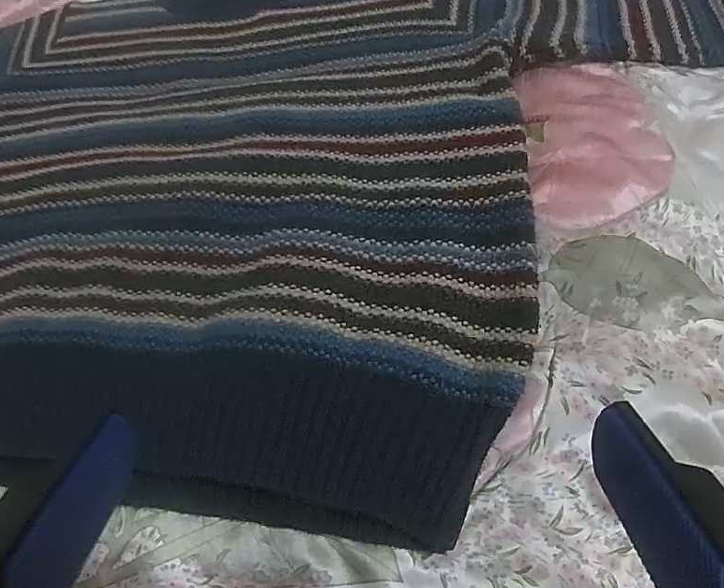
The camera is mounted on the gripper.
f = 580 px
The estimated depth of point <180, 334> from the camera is 33.9 centimetres.
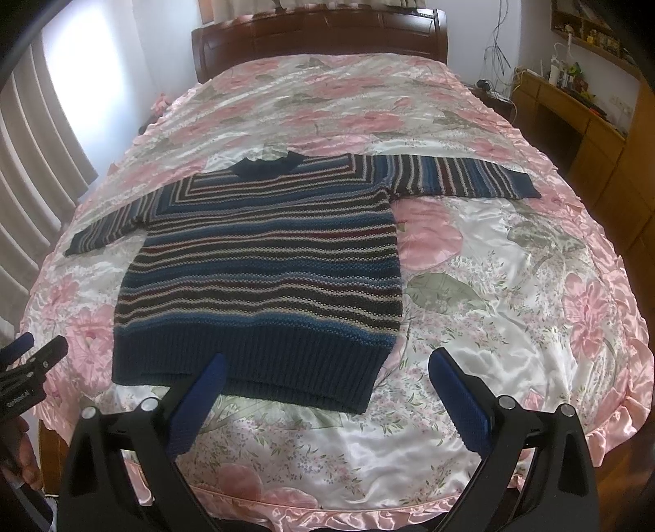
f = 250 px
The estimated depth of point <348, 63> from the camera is 104.1 centimetres.
